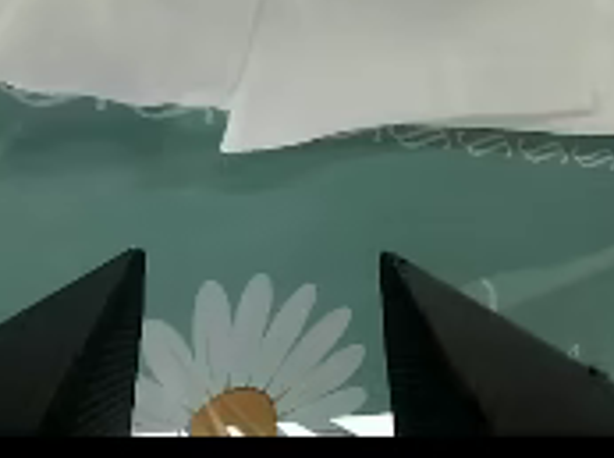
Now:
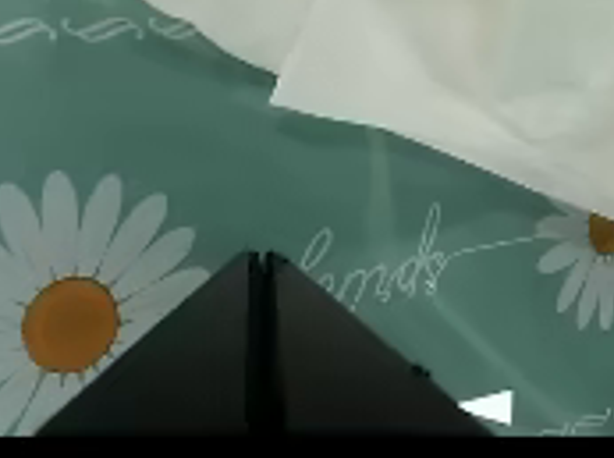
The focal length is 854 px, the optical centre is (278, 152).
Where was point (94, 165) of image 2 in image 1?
[297, 271]
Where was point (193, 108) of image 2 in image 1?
[401, 223]
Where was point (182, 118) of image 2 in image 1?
[388, 233]
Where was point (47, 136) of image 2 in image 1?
[263, 236]
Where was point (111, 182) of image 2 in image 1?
[309, 292]
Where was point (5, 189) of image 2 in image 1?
[210, 288]
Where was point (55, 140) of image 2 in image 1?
[269, 241]
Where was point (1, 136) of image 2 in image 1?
[221, 231]
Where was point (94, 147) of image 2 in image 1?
[302, 252]
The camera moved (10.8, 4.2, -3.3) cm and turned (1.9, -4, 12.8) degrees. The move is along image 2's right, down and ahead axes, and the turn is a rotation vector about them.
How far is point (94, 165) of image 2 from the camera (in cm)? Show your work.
In image 1: (297, 271)
Lens distortion: small
Corrected for the turn = (297, 271) rotated by (-1.9, 4, -12.8) degrees = (386, 287)
Disparity in x = 386 - 94 = 292 px
Pixels from centre = 386 - 278 = 108 px
Depth = (focal length * move right - pixels from centre * move ahead) / disparity = (854 * 10.8 - 108 * (-3.3)) / 292 = (9223.2 - (-356.4)) / 292 = 9579.6 / 292 = 32.8 cm
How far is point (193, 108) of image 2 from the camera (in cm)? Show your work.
In image 1: (401, 223)
Lens distortion: small
Corrected for the turn = (401, 223) rotated by (-1.9, 4, -12.8) degrees = (479, 216)
Disparity in x = 479 - 193 = 286 px
Pixels from centre = 479 - 278 = 201 px
Depth = (focal length * move right - pixels from centre * move ahead) / disparity = (854 * 10.8 - 201 * (-3.3)) / 286 = (9223.2 - (-663.3)) / 286 = 9886.5 / 286 = 34.6 cm
